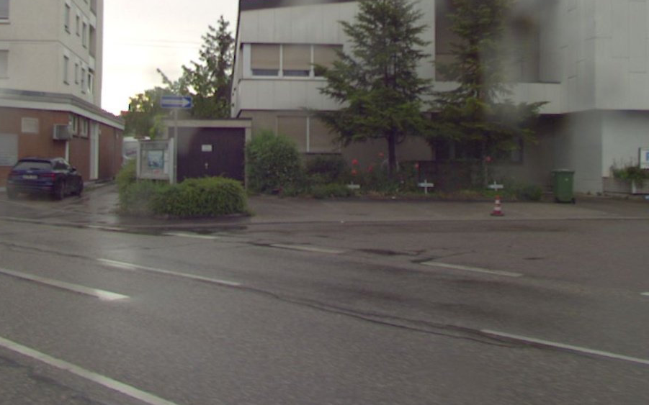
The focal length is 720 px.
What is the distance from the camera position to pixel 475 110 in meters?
23.8

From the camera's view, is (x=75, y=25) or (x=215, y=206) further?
(x=75, y=25)

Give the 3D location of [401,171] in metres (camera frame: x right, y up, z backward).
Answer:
(2.51, 1.03, -24.24)

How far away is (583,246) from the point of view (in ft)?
43.1

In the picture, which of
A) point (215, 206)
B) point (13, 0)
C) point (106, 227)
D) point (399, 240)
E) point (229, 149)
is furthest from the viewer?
point (13, 0)

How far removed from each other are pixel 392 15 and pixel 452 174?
18.5 feet

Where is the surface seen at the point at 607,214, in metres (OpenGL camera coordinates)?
(7.54, -0.25, -20.35)

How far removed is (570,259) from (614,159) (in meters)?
17.3

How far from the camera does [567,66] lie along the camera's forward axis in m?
28.3

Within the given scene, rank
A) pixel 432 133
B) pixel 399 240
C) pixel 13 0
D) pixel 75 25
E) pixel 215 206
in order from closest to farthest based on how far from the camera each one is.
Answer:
pixel 399 240 → pixel 215 206 → pixel 432 133 → pixel 13 0 → pixel 75 25

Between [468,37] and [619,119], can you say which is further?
[619,119]

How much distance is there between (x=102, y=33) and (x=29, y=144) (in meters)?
23.6

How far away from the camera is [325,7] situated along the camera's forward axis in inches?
1072

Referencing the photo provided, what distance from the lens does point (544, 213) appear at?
1997 centimetres

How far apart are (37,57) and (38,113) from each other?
8617mm

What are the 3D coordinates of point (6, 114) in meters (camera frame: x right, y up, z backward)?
(-12.40, 3.28, -26.73)

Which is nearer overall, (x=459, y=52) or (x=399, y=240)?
(x=399, y=240)

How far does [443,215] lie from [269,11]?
11710 millimetres

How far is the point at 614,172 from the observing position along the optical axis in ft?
89.2

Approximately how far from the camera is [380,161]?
2793 cm

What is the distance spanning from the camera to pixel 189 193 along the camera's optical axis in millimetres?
17738

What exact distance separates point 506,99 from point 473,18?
14.8 feet

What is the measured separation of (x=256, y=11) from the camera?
1054 inches
